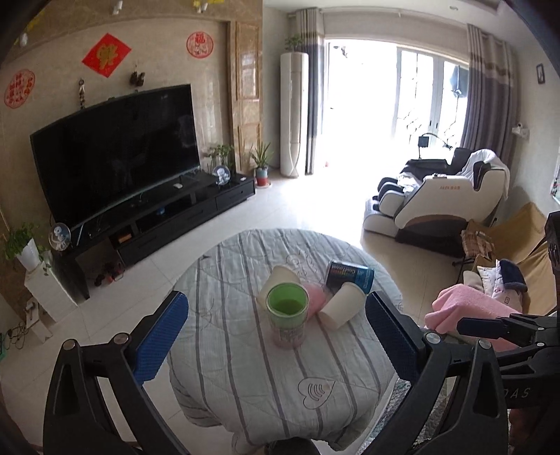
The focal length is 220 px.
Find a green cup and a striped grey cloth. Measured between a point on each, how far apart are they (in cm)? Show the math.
Green cup: at (286, 299), depth ≈ 34.7 cm
Striped grey cloth: at (321, 389), depth ≈ 30.0 cm
Difference across the image ≈ 17.9 cm
Depth difference = 34.7 − 30.0 = 4.7 cm
Distance = √(difference across the image² + depth difference²) = √(17.9² + 4.7²) = 18.5 cm
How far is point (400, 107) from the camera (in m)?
2.046
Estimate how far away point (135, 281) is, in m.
1.372
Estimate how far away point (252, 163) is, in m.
2.644
